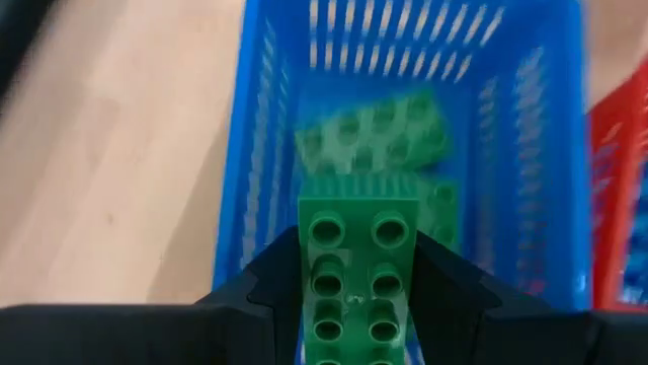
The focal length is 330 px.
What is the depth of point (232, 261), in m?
0.107
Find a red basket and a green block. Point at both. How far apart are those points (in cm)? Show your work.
Red basket: pixel (620, 121), depth ≈ 11.3 cm
Green block: pixel (388, 136), depth ≈ 14.2 cm
Offset across the image ≈ 7.6 cm
Depth offset = 14.2 − 11.3 = 2.9 cm
Distance = √(offset across the image² + depth offset²) = √(7.6² + 2.9²) = 8.1 cm
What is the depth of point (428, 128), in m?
0.142
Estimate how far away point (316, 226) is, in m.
0.086
